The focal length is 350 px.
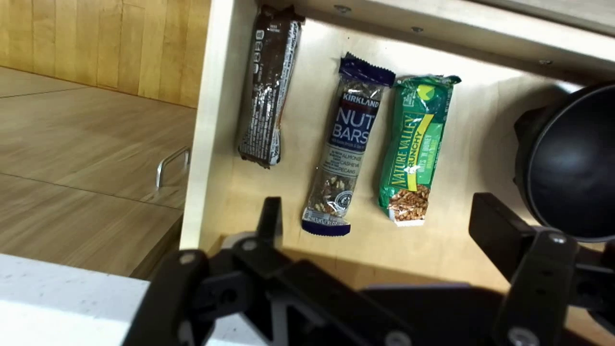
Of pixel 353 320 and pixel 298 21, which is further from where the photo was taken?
pixel 298 21

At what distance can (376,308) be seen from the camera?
0.08m

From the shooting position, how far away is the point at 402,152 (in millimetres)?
297

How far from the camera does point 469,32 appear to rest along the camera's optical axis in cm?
22.8

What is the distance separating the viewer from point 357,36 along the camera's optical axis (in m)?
0.29

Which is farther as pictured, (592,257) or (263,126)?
(263,126)

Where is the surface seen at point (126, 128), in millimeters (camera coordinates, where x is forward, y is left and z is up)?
(629, 327, 79)

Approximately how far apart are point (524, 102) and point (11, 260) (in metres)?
0.39

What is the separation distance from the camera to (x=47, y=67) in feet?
3.28

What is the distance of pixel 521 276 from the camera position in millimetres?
91

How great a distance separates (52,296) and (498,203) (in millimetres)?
224

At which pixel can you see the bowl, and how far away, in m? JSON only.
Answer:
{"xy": [576, 164], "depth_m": 0.291}

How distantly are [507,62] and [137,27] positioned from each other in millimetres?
982

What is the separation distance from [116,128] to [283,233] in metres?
0.44

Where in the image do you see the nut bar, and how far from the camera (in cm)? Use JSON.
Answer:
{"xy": [343, 156], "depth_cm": 30.1}

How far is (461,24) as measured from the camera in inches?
8.30

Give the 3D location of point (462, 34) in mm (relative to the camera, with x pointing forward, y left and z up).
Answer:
(240, -104, 94)

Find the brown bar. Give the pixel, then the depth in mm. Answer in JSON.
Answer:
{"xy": [270, 91], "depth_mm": 281}

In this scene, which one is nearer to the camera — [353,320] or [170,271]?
[353,320]

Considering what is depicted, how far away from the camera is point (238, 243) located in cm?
11.6
